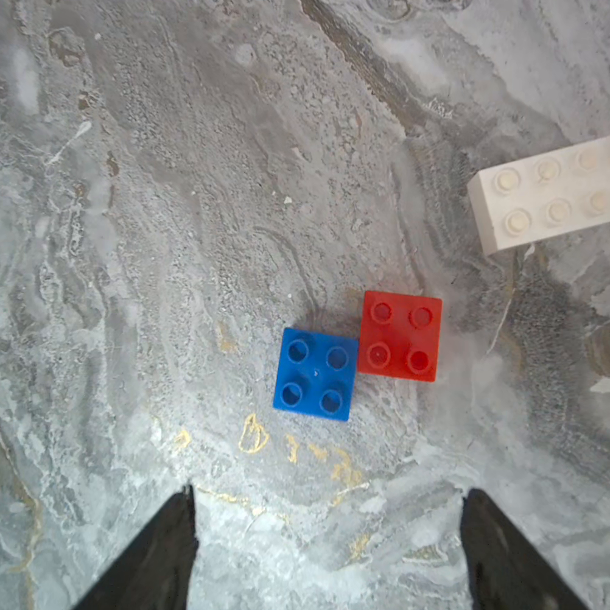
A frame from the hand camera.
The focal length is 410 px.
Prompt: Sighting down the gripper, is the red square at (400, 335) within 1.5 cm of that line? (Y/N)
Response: N.

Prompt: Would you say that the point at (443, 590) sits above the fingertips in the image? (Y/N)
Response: N.

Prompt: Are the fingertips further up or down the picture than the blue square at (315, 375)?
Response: Down.

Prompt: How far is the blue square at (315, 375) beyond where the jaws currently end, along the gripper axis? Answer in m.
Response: 0.071 m.

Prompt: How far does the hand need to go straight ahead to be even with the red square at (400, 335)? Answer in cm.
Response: 7.7 cm.

